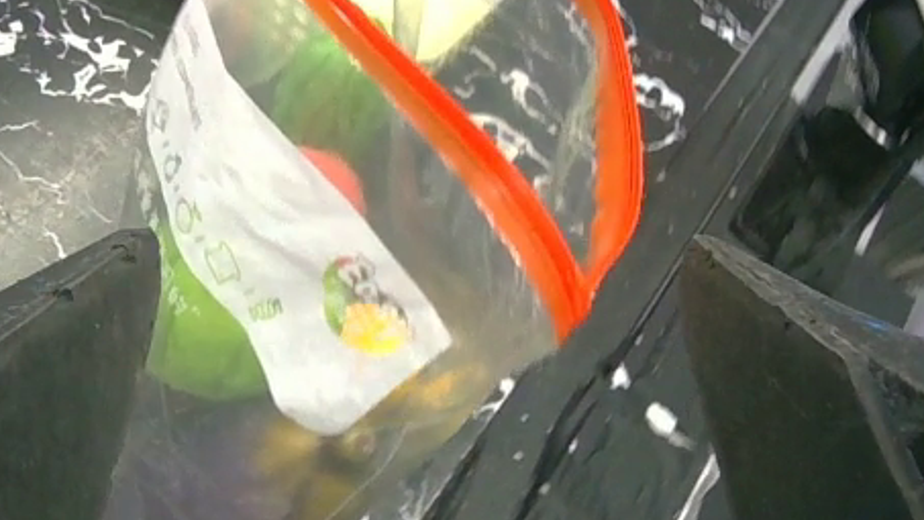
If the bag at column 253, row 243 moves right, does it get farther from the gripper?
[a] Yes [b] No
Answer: [b]
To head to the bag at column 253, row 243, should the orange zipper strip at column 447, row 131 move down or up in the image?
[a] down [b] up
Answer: [a]
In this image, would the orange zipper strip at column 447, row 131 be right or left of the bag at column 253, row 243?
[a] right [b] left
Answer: [a]
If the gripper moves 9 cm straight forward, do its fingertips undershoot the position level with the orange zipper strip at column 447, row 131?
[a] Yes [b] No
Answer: [b]
